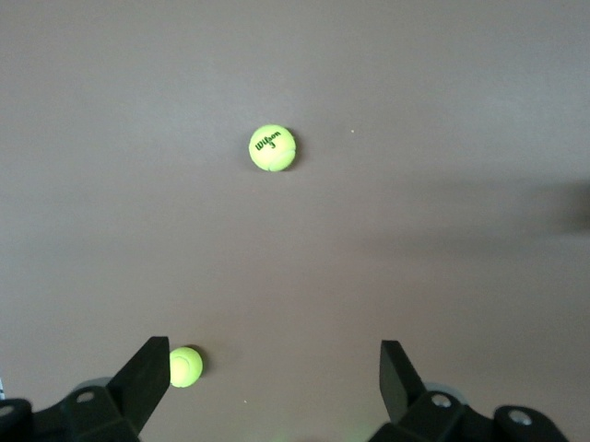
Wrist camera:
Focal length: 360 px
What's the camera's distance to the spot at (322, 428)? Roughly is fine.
The spot at (322, 428) sits about 67 cm away.

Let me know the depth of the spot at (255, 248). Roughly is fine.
That's 61 cm.

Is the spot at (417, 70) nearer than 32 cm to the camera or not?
No.

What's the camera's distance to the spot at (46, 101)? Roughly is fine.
About 60 cm.

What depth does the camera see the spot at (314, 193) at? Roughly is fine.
Somewhere near 58 cm.

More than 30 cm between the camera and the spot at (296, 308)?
Yes.

